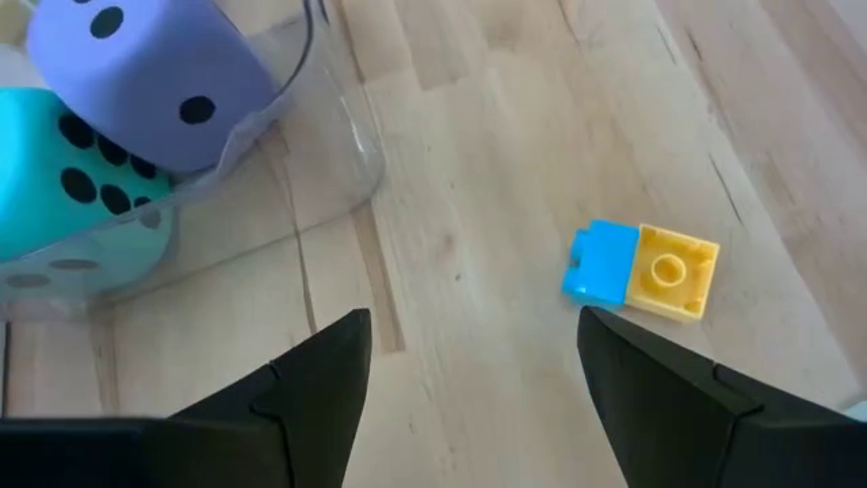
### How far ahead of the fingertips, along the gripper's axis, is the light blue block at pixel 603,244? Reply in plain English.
Close to 70 mm.

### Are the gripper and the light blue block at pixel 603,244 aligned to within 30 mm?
no

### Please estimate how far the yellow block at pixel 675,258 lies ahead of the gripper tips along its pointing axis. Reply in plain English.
That'd be 70 mm.

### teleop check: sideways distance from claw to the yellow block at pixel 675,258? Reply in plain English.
87 mm to the right or so.

